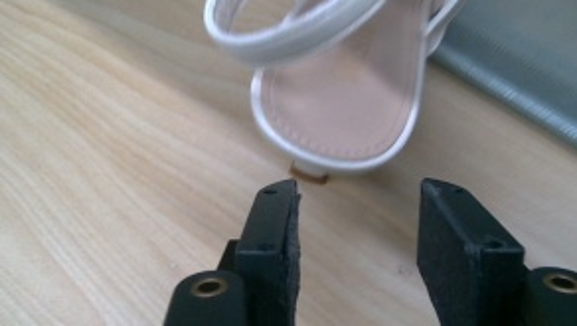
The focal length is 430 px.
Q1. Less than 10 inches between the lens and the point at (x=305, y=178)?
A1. Yes

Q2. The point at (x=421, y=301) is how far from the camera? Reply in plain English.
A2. Approximately 6.4 inches.

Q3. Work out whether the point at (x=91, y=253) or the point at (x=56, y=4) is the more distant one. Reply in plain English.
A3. The point at (x=56, y=4) lies farther out.

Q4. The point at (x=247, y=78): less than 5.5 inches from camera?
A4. No

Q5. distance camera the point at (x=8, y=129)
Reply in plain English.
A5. That's 8.4 inches.

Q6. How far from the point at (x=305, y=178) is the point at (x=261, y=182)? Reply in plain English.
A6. Estimated: 0.7 inches.

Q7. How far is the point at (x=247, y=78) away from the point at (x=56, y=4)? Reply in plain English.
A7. That's roughly 4.5 inches.

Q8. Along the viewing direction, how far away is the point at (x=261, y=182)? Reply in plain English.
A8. 7.5 inches.

